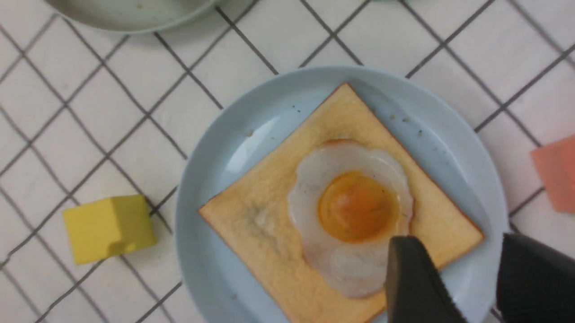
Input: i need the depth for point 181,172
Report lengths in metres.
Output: 0.265 metres
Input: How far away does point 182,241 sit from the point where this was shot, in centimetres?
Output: 24.9 centimetres
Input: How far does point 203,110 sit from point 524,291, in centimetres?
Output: 20.7 centimetres
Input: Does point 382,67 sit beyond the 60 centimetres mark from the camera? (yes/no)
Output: no
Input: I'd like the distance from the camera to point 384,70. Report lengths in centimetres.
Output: 21.9 centimetres
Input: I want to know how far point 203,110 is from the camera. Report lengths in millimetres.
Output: 260 millimetres
